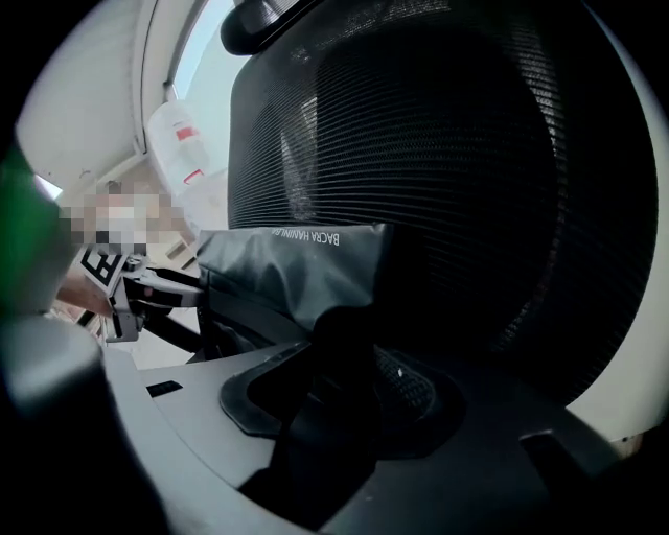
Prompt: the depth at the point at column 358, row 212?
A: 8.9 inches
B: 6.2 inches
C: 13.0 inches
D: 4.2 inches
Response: D

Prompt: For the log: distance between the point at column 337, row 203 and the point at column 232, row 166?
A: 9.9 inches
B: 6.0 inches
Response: A

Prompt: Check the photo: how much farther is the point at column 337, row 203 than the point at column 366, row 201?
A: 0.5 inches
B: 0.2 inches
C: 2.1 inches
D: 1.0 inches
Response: D

